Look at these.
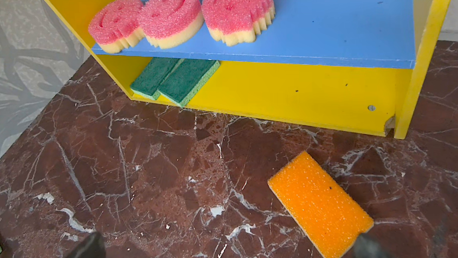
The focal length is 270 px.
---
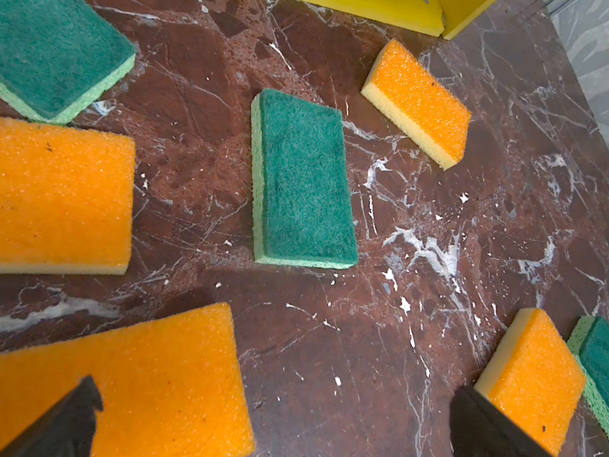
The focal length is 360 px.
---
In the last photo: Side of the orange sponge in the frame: left.
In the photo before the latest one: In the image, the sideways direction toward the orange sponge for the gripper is right.
